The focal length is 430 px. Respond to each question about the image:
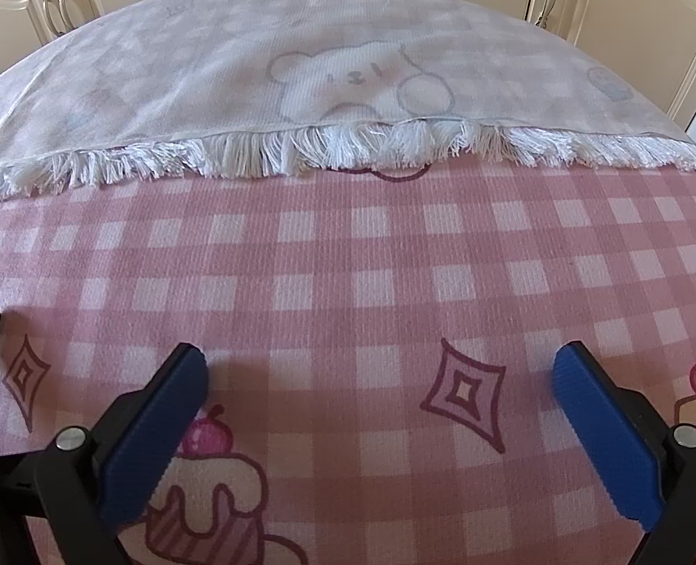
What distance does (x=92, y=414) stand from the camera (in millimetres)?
109

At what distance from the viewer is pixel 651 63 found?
0.520m

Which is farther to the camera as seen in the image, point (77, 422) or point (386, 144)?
point (386, 144)

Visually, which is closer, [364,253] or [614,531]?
[614,531]

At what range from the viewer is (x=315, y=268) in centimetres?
13.0

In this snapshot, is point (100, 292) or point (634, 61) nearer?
point (100, 292)

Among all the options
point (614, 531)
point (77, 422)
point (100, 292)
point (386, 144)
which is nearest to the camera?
point (614, 531)

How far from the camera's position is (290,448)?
0.344ft

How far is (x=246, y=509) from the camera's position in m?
0.097

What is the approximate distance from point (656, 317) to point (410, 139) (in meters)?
0.108

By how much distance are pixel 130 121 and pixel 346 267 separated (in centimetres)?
12.8

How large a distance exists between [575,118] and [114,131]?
20.7 centimetres

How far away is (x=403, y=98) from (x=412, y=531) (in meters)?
0.157

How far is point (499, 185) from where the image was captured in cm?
14.2

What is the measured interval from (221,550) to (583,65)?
25.2cm

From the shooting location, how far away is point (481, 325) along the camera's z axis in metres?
0.118

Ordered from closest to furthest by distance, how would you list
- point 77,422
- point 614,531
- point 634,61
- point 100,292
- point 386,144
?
point 614,531
point 77,422
point 100,292
point 386,144
point 634,61

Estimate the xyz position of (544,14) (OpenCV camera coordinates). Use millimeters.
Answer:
(287, -387, 491)

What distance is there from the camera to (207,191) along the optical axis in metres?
0.147

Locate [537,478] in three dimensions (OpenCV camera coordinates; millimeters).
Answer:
(48, 53, 96)

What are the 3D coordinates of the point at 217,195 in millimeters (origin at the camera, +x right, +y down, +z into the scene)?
(-47, -30, 146)

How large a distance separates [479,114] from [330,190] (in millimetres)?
72

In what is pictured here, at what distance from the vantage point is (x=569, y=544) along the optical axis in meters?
0.086
